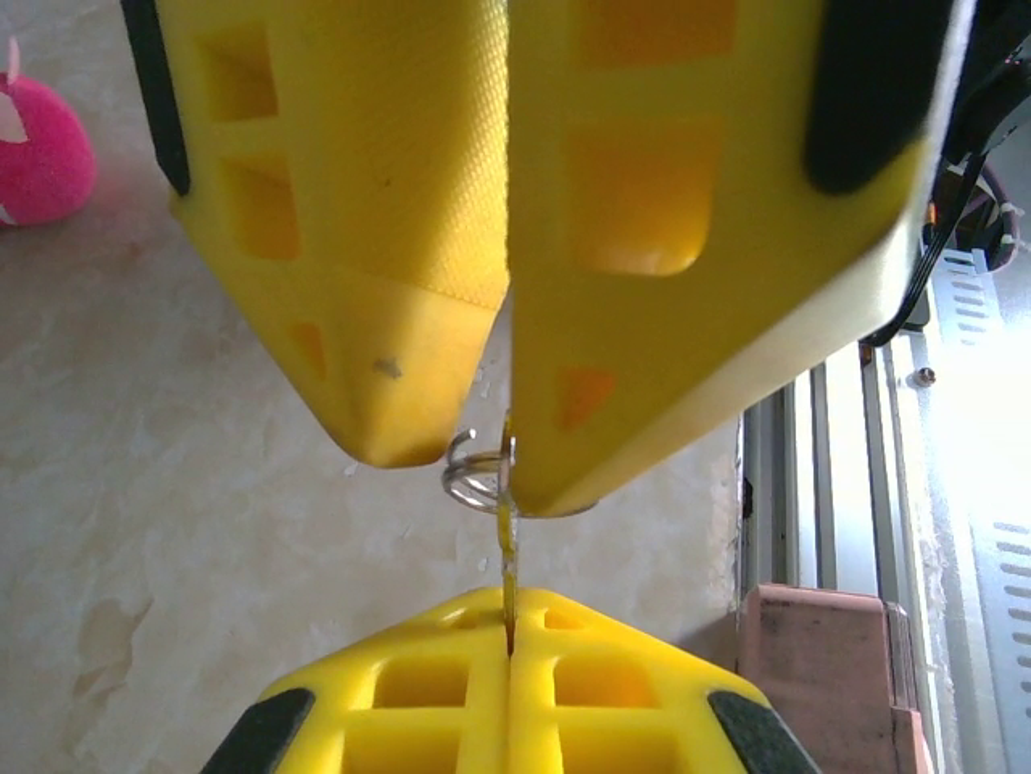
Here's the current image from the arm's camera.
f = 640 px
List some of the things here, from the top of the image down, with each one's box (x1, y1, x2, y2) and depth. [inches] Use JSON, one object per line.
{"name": "pink plush toy", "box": [0, 39, 97, 227], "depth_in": 13.2}
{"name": "pink box", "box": [738, 585, 933, 774], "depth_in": 9.4}

